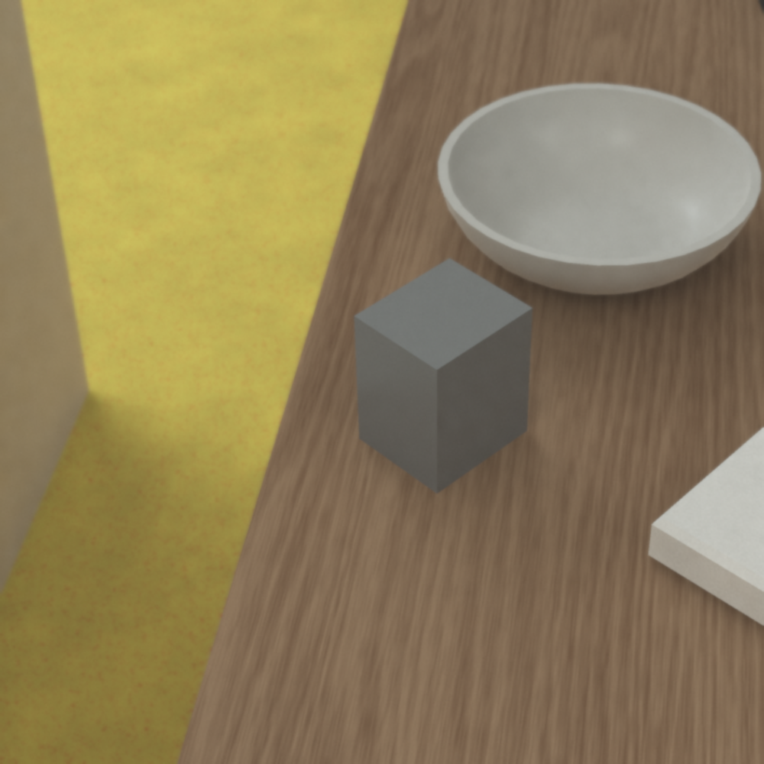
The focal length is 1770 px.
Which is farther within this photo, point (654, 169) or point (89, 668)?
point (89, 668)

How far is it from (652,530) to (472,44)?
26.0 centimetres

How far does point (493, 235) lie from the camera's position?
0.506 meters

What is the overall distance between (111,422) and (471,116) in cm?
92.2

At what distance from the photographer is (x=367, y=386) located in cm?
46.8

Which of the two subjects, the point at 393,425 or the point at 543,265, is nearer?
the point at 393,425

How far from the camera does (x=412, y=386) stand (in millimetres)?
451

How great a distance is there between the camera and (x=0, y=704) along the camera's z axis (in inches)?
47.94

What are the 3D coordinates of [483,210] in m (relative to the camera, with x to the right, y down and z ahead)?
(0.031, -0.053, 0.548)

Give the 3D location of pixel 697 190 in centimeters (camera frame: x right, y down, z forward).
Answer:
(9.9, -6.0, 55.2)

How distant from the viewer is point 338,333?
1.703 ft

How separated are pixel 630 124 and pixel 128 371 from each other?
96.4cm

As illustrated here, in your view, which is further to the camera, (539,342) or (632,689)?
(539,342)

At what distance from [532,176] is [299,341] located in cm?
95.0

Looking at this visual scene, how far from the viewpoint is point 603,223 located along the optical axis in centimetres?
55.1

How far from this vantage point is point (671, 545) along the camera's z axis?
0.438 metres

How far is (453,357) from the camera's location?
0.443m
